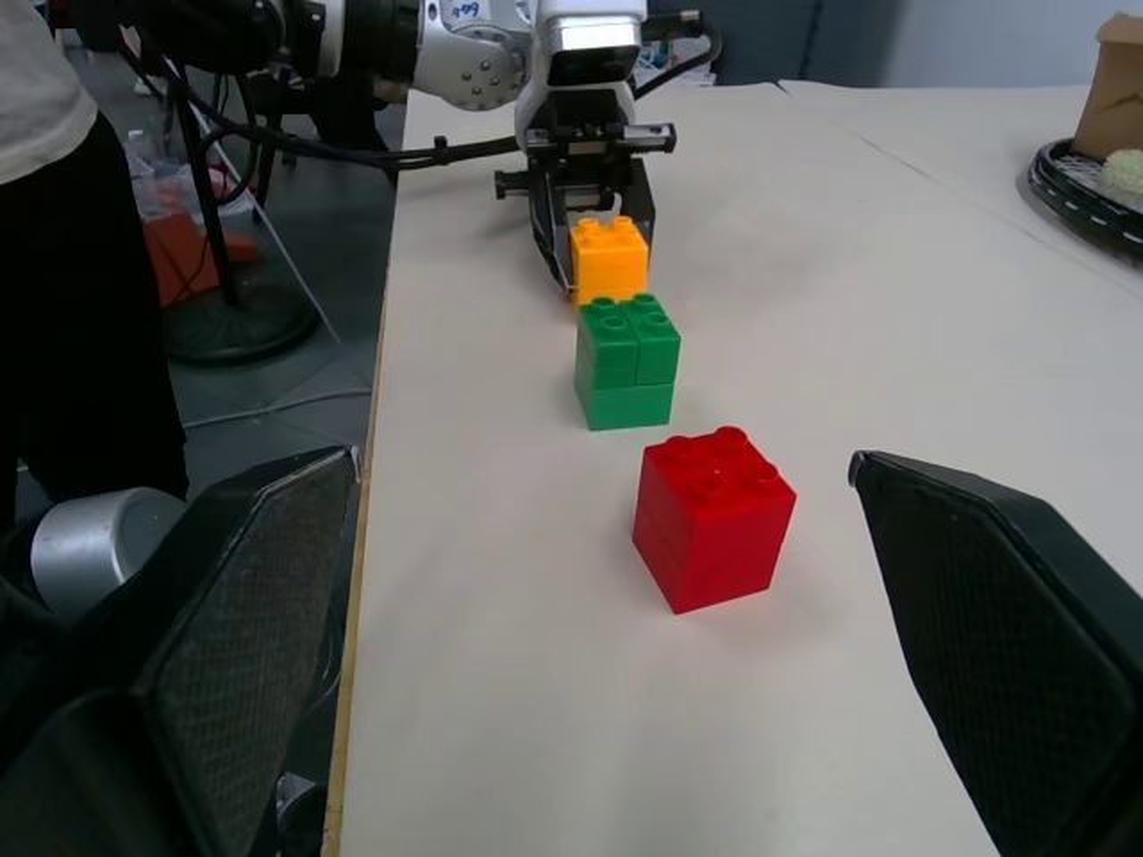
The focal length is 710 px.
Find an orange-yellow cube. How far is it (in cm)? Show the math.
Pixel: (609, 254)
Opposite edges: (572, 262), (647, 258)
Apparent size = √((647 − 572)² + (262 − 258)²) = 75 px
Physical size ≈ 3.2 cm
Distance from the camera = focal length × physical size / apparent size = 710 × 3.2 / 75 = 30.3 cm
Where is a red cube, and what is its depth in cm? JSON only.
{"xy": [717, 504], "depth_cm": 17.6}
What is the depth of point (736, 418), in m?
0.266
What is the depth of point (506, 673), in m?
0.176
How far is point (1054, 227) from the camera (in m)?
0.438
